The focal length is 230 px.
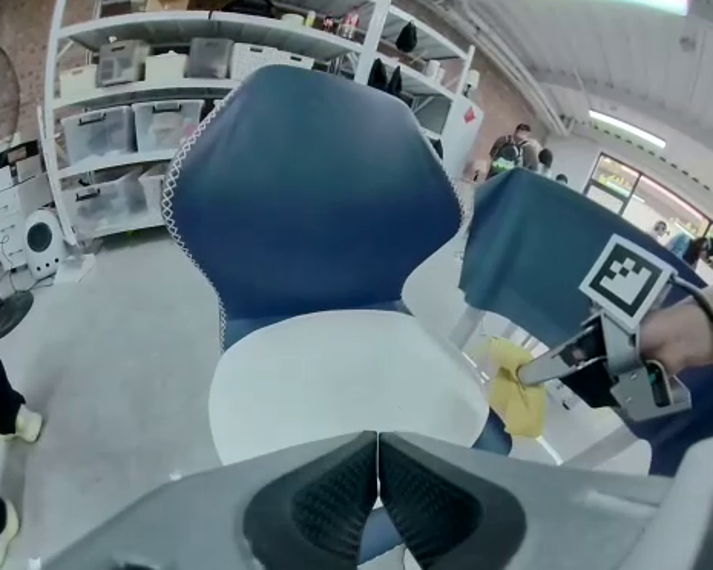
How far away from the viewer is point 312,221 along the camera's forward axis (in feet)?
1.124

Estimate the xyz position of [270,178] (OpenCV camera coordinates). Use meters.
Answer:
(-0.113, -0.142, 0.292)

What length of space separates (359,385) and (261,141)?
354 millimetres

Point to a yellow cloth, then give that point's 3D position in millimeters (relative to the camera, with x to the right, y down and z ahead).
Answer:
[517, 393], at (189, 123, 214)

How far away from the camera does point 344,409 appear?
0.901ft

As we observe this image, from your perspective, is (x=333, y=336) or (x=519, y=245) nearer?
(x=333, y=336)

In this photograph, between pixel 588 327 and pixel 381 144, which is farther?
pixel 381 144

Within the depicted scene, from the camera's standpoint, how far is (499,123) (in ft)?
10.036

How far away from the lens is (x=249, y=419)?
23.4 cm

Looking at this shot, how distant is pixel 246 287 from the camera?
349 mm

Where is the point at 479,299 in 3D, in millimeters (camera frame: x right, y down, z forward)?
(288, 29, 501)

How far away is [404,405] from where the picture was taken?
11.54 inches

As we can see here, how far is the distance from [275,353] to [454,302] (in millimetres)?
1447

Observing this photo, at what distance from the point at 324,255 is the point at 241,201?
0.148 metres

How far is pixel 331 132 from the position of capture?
0.311 meters

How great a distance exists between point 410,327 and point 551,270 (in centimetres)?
31.7

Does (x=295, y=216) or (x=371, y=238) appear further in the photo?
(x=371, y=238)

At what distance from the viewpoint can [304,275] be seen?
38.2 cm

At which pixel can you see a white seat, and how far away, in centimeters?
(338, 386), 30.2 centimeters
